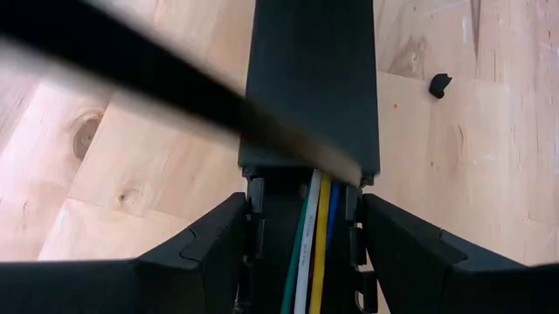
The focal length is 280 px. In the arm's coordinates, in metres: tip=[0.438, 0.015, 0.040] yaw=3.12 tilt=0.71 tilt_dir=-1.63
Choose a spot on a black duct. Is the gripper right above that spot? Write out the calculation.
Black duct: pixel (312, 83)
Going straight down, the gripper lands at: (308, 209)
Offset right in the image ≈ 0.000 m
Offset up in the image ≈ 0.044 m
Image right, in the arm's axes = (cos(yaw), sin(yaw)) = (cos(3.12), sin(3.12)) = (-1.000, 0.022)
Image up, in the arm's axes = (-sin(yaw), cos(yaw)) = (-0.022, -1.000)
Move = offset right × image right + offset up × image up = 0.000 × (-1.000, 0.022) + 0.044 × (-0.022, -1.000) = (-0.001, -0.044) m
Target = tip + move = (0.438, 0.015) + (-0.001, -0.044) = (0.437, -0.029) m
Length of the move = √((-0.001)² + (-0.044)²) = 0.044 m
Lined up (within 0.02 m)? 0.044 ≥ 0.02, so no
